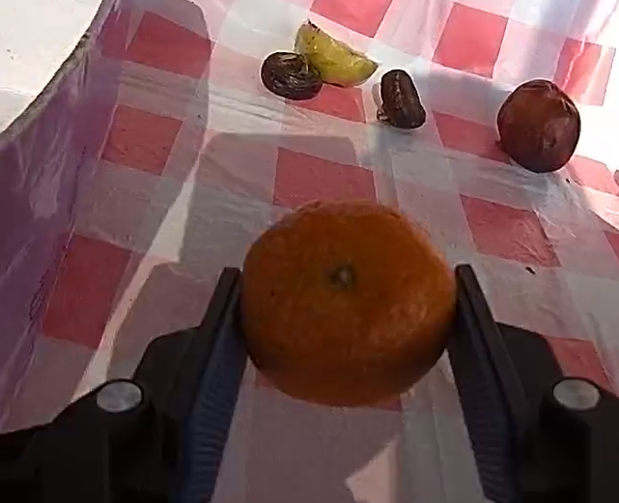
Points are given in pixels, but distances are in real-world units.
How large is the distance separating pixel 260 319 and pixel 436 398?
0.150 metres

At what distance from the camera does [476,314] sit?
9.9cm

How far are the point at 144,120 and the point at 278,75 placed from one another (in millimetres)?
101

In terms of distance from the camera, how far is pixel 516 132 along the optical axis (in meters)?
0.399

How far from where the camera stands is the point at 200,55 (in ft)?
1.290

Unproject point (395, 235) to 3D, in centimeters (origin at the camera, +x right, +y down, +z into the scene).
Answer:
(1.5, -0.3, 10.6)

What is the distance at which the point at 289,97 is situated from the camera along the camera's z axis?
382 mm

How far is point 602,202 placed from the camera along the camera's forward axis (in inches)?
16.14

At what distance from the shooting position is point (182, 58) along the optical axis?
383 millimetres

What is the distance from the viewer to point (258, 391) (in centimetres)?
21.2

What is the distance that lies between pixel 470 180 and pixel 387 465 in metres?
0.225

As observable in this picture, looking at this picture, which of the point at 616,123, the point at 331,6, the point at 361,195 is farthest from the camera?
the point at 616,123

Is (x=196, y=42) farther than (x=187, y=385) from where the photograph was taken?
Yes

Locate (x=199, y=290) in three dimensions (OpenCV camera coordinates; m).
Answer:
(-0.044, 0.016, 0.240)

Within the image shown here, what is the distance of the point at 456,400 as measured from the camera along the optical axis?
0.765 feet

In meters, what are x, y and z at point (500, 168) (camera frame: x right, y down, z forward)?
(0.134, -0.056, 0.402)

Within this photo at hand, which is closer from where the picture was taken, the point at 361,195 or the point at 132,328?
the point at 132,328

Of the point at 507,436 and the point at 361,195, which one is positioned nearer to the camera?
the point at 507,436

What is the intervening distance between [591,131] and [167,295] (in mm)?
408

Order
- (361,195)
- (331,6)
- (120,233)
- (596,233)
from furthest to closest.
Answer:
(331,6)
(596,233)
(361,195)
(120,233)

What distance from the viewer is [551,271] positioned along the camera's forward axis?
0.322m

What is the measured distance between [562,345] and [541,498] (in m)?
0.232

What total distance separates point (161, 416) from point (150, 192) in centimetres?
20.9
